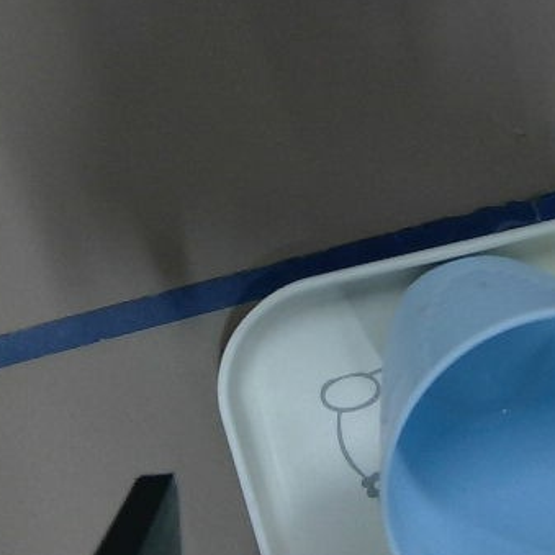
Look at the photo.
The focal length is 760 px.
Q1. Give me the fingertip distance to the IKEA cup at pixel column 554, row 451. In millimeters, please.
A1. 62 mm

